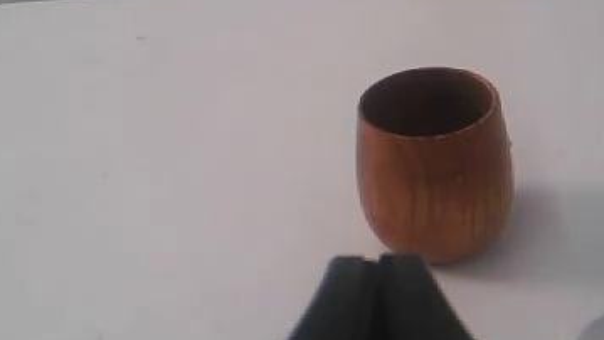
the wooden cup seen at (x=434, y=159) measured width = 7 cm
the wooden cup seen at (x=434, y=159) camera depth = 36 cm
